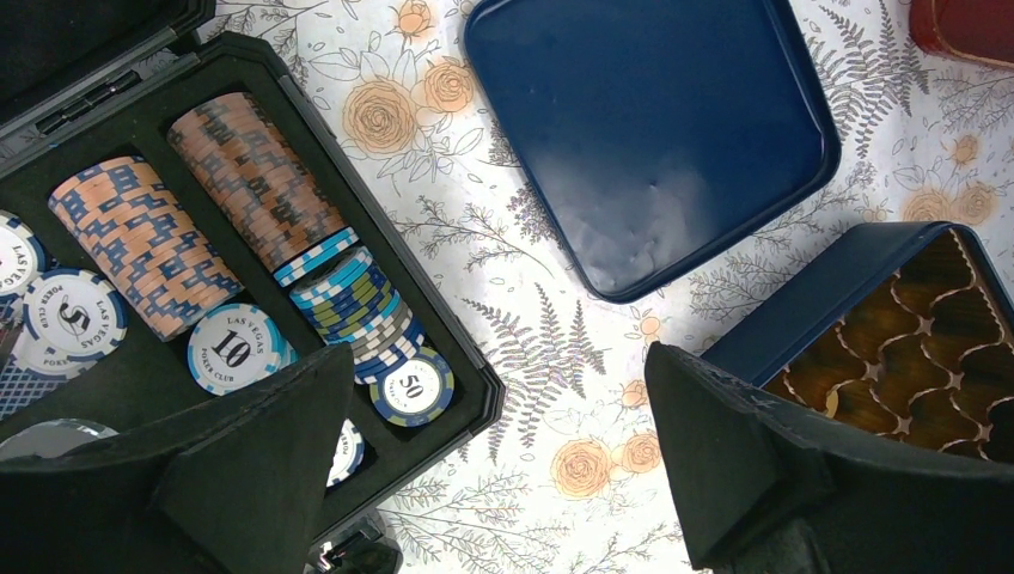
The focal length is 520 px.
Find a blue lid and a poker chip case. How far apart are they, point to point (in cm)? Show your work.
Blue lid: pixel (657, 96), depth ≈ 30.3 cm
Poker chip case: pixel (103, 113), depth ≈ 20.6 cm
Gap across the image ≈ 25.6 cm
Depth gap = 30.3 - 20.6 = 9.7 cm
Straight-line distance = √(gap across the image² + depth gap²) = √(25.6² + 9.7²) = 27.4 cm
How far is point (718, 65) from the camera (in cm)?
30.8
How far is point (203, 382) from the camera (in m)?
0.218
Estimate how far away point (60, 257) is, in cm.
20.8
